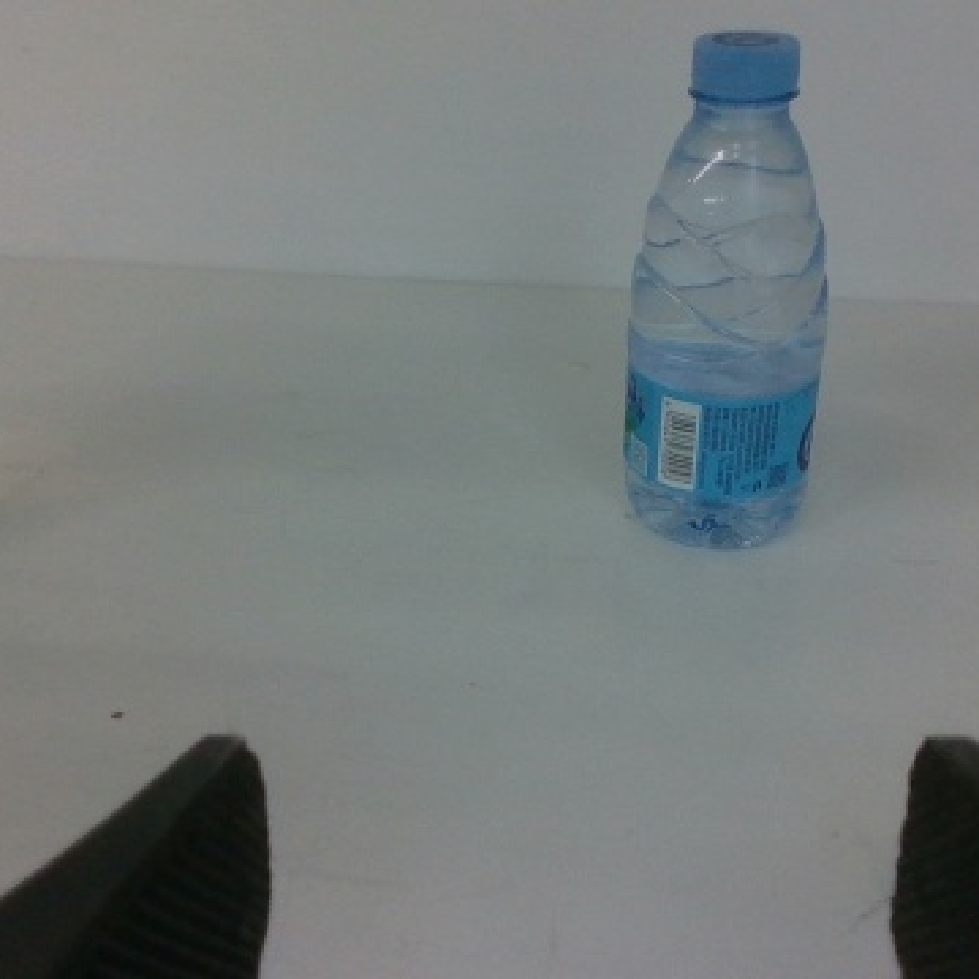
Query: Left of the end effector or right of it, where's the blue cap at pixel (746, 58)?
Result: Right
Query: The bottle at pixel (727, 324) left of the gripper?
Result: No
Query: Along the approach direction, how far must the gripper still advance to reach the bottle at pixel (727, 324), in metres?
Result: About 0.275 m
